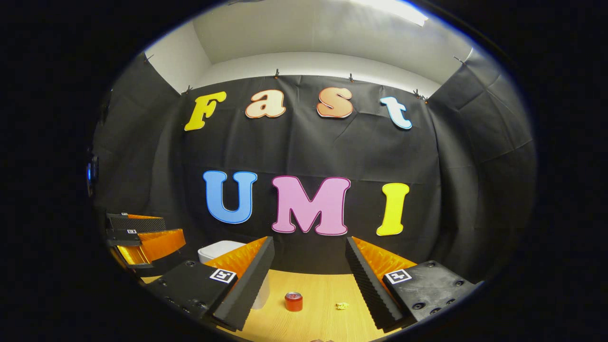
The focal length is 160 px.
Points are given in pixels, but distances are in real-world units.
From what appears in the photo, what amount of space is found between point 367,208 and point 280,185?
0.45m

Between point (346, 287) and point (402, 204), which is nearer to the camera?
point (346, 287)

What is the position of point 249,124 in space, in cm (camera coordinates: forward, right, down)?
(79.0, -33.0, -33.4)

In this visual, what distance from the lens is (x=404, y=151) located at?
0.76 m

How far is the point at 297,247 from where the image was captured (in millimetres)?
683

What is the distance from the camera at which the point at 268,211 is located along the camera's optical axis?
703mm

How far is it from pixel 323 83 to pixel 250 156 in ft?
2.53

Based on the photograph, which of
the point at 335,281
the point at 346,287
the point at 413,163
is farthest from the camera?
the point at 413,163

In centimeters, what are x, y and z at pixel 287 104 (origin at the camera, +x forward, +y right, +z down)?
(82.6, -11.7, -48.9)

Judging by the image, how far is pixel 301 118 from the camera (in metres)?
0.80

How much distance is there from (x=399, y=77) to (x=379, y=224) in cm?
166.4

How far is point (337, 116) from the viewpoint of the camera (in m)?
0.81

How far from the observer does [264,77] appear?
89.7 cm

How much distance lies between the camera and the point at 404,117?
0.84m

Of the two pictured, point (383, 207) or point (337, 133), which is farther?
point (337, 133)

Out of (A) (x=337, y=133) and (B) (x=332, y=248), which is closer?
(B) (x=332, y=248)

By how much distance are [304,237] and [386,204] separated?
455 millimetres

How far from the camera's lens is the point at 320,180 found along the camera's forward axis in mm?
716

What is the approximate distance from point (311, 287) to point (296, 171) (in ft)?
2.25

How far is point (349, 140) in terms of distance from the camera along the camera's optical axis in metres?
0.77

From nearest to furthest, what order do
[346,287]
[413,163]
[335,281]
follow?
[346,287] < [335,281] < [413,163]

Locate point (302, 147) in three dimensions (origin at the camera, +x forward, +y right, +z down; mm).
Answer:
(755, -20, -158)

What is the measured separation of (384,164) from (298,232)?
1.971ft
